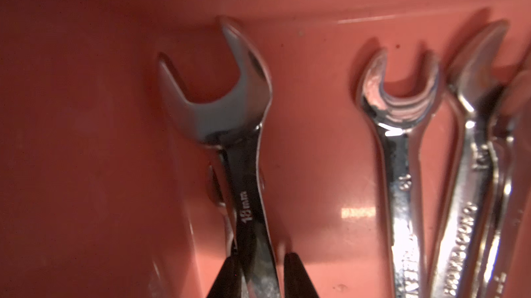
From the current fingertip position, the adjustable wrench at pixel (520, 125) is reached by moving 3.2 in right, 2.2 in up and 0.1 in forward.
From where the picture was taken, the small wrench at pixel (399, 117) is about 2.9 in away.
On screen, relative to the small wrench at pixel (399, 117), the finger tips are lower.
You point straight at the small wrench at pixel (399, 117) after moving 1.8 in right and 2.2 in up.
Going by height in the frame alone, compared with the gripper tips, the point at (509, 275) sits lower.
